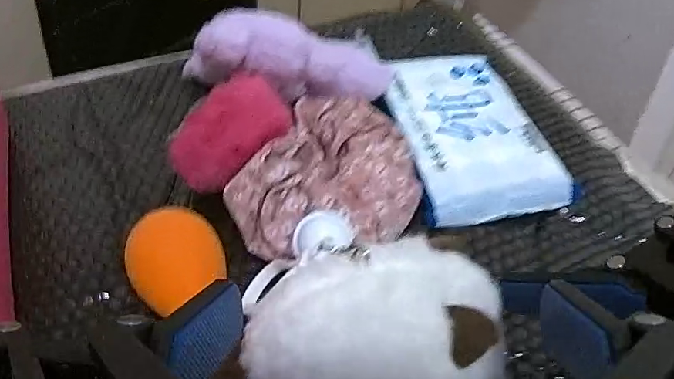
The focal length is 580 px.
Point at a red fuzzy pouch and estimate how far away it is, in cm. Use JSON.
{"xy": [228, 133], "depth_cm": 24.7}
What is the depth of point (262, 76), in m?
0.269
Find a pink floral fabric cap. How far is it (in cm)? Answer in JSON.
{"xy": [325, 181], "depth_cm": 25.5}
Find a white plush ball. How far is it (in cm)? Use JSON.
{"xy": [371, 350], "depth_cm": 16.0}
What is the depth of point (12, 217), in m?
0.242
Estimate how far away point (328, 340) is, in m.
0.160
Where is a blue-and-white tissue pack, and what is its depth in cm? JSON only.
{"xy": [479, 142], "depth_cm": 30.1}
